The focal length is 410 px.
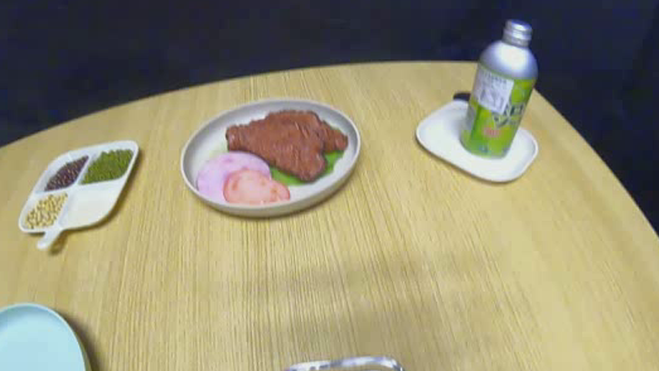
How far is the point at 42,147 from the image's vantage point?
62.1 cm

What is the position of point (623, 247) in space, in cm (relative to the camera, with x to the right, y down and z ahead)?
(33.5, 5.4, 38.4)

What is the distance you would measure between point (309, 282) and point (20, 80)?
770mm

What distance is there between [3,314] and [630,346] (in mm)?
639

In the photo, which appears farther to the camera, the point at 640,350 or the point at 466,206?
the point at 466,206

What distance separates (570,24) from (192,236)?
0.80 m

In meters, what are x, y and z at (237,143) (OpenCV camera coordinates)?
(-0.109, -0.063, 0.496)

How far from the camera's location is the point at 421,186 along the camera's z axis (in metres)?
0.45

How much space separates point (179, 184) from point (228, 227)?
0.11m

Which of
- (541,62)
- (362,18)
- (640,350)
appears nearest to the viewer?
(640,350)

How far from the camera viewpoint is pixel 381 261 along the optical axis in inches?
14.77

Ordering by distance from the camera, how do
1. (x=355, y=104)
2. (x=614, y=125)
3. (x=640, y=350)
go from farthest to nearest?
(x=614, y=125) > (x=355, y=104) > (x=640, y=350)

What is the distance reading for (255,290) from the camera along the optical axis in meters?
0.36

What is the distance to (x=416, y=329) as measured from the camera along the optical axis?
32.0cm

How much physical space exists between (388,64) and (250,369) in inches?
23.68

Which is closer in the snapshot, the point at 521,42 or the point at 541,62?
the point at 521,42

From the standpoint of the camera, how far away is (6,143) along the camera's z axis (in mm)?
750

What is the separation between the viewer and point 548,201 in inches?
17.19

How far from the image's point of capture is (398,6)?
66.2 centimetres

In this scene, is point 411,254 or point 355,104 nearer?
point 411,254

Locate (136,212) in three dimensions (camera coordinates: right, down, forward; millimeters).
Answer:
(-225, 25, 451)

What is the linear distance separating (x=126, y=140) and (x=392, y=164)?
1.295 ft

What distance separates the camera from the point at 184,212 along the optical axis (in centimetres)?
44.2
